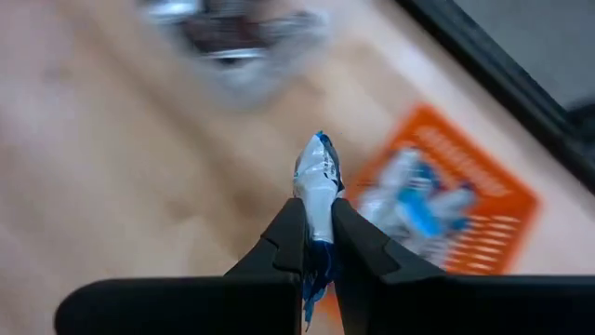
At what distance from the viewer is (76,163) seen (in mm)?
221

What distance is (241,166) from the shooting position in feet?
0.784

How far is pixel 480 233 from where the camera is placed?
0.231m

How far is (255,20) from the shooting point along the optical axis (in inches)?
8.78

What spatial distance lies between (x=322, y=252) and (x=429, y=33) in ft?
0.939

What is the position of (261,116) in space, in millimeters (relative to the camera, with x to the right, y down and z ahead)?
(-28, -41, 251)

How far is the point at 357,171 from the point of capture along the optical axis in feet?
0.827

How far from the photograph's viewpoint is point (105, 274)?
8.16 inches

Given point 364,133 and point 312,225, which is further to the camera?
point 364,133

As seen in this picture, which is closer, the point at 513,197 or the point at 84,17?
the point at 513,197

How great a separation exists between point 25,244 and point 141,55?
161 mm

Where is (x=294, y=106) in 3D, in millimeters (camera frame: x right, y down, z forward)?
(-1, -51, 257)

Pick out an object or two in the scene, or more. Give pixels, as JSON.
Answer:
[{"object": "blue-and-white bar", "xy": [317, 186]}]

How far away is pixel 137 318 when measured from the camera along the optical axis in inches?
1.35

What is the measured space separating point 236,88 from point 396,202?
0.143m

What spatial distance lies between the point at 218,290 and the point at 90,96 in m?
0.259

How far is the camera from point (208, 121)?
243 mm

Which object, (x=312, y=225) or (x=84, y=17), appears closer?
(x=312, y=225)
